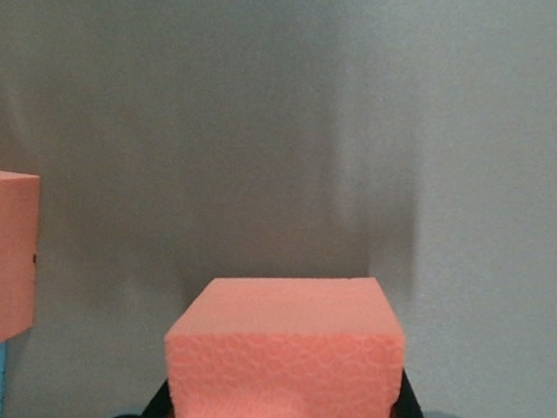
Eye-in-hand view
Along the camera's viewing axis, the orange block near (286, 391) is twelve centimetres out.
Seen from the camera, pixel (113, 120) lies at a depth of nineteen centimetres.
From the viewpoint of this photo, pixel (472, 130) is eighteen centimetres away.
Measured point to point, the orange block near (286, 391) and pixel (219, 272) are eight centimetres apart.
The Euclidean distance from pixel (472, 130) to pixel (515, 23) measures four centimetres.
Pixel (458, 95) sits eighteen centimetres from the camera.
